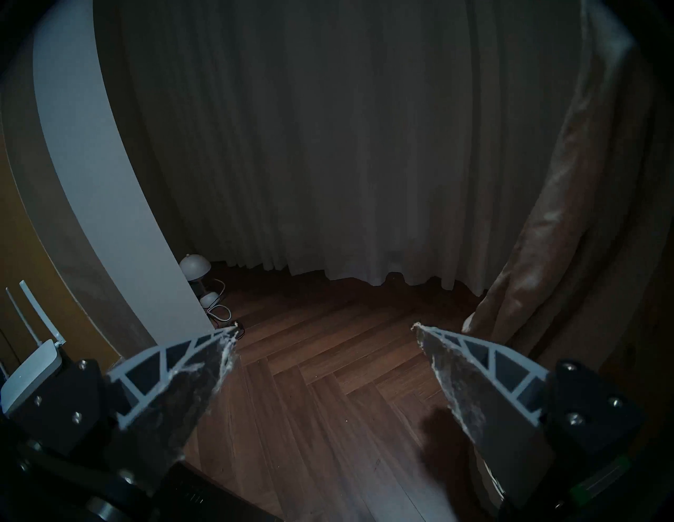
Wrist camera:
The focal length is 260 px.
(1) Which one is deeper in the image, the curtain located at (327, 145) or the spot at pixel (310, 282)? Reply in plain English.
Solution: Depth comparison of the spot at pixel (310, 282) and the curtain located at (327, 145): the farther is the spot at pixel (310, 282).
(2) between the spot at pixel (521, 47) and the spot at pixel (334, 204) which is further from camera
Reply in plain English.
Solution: Of the two, the spot at pixel (521, 47) and the spot at pixel (334, 204), the farther is the spot at pixel (334, 204).
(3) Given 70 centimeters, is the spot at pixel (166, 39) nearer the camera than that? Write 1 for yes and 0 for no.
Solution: 0
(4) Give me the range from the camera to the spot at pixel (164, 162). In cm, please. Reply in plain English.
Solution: The camera is separated from the spot at pixel (164, 162) by 150.3 centimeters.
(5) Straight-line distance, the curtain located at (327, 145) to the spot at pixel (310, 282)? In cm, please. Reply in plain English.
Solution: The straight-line distance between the curtain located at (327, 145) and the spot at pixel (310, 282) is 73.6 centimeters.
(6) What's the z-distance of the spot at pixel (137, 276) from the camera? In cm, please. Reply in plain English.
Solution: The spot at pixel (137, 276) appears at a camera distance of 68.4 centimeters.
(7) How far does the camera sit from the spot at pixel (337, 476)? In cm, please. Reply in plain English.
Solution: The range from the camera to the spot at pixel (337, 476) is 65.4 centimeters.
